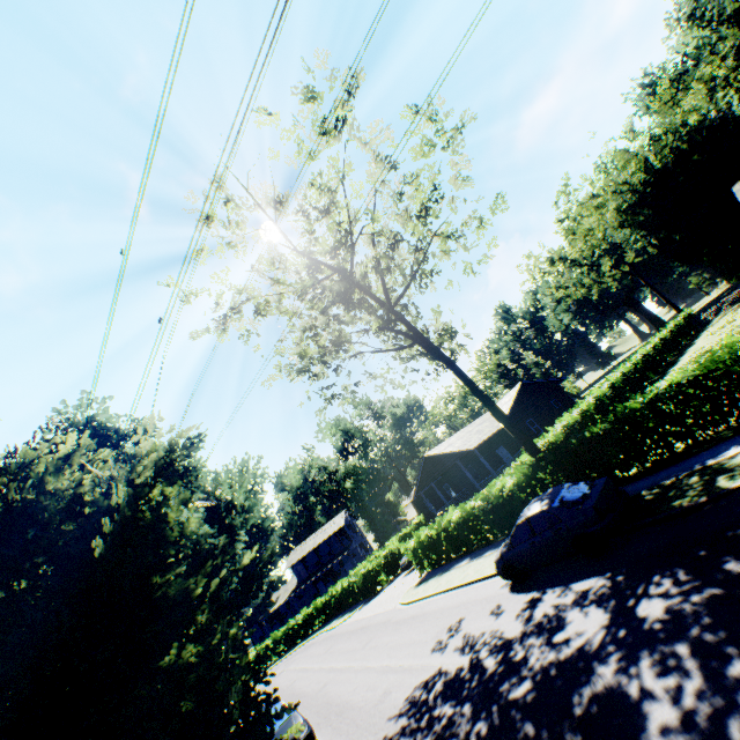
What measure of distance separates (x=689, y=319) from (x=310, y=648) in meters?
51.6

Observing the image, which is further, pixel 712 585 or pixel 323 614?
pixel 323 614

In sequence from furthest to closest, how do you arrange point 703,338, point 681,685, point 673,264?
point 673,264
point 703,338
point 681,685

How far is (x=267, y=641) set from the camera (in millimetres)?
40500

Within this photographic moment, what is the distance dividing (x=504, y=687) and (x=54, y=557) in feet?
27.2

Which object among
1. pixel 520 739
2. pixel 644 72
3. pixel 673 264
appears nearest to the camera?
pixel 520 739

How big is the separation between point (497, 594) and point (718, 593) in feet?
25.2

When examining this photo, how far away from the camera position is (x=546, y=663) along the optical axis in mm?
7238

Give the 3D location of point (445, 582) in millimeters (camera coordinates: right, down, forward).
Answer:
(3723, 10429, 18188)

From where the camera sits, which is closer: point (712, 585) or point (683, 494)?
point (712, 585)

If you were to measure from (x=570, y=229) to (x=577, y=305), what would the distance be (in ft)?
75.4

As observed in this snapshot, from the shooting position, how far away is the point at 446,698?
862cm

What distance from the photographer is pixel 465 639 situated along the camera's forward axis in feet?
35.5

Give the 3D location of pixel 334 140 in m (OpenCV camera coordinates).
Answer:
(-1.59, -10.34, 16.67)

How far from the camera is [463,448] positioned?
30281mm

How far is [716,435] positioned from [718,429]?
448 mm

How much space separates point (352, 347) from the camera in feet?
87.8

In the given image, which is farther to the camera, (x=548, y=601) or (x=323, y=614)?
(x=323, y=614)

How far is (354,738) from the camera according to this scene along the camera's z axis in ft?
33.4

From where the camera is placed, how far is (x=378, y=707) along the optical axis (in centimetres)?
1088

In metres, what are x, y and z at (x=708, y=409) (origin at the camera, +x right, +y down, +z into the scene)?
(10.70, 1.26, 11.70)

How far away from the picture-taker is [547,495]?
1122 cm

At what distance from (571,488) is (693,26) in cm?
6261
